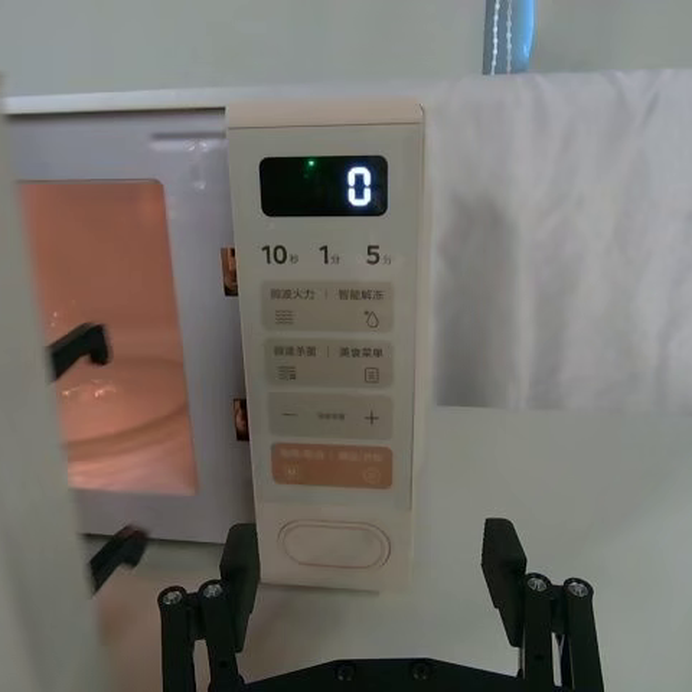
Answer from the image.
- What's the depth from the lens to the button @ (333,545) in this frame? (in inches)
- 12 inches
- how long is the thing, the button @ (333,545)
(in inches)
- 2 inches
